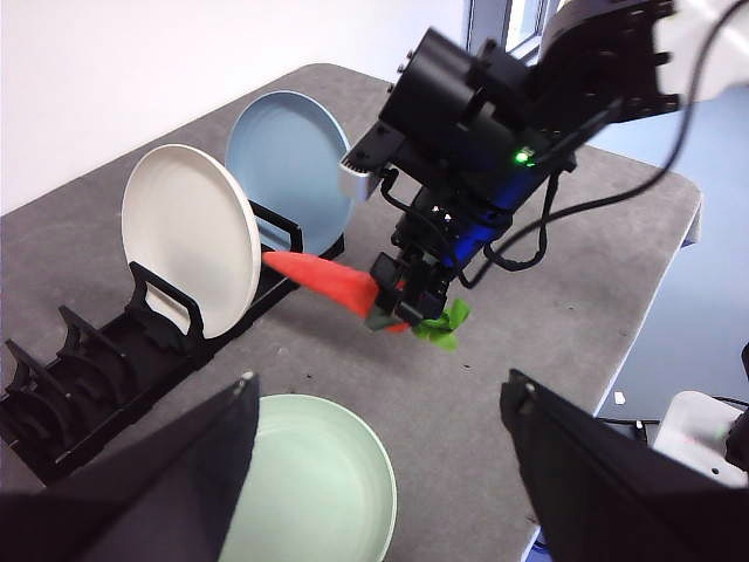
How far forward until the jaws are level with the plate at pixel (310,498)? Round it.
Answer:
Approx. 25 cm
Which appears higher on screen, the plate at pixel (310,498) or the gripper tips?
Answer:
The gripper tips
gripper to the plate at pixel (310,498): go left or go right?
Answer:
Left
